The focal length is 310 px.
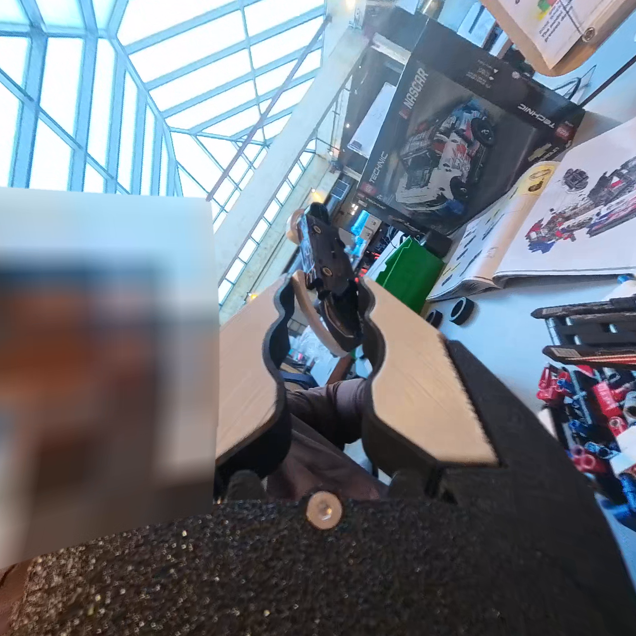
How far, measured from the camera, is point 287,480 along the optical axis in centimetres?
33.4

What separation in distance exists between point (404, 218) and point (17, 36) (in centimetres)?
541.3

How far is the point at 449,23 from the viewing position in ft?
12.734

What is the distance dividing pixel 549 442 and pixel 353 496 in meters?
0.338

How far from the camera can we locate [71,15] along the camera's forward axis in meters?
4.122

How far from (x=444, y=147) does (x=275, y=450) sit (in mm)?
624

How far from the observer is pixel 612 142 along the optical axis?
318 millimetres

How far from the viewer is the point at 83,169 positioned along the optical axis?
15.488ft

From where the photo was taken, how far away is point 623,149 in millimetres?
298

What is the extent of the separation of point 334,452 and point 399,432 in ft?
1.179

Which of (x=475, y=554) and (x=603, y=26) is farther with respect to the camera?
(x=603, y=26)

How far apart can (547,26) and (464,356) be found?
56.5cm

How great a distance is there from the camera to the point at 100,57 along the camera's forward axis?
4.863 m

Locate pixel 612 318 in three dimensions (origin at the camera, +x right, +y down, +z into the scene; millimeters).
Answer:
(151, 0, 154)

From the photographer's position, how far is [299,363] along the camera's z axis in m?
1.595

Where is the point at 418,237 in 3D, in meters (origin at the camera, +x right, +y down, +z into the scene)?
(0.283, -0.226, 0.857)

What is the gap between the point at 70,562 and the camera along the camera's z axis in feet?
0.167

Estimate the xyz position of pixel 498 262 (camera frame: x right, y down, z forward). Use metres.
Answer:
(0.243, -0.074, 0.408)

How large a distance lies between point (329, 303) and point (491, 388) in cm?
6.8

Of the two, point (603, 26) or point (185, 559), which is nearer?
point (185, 559)
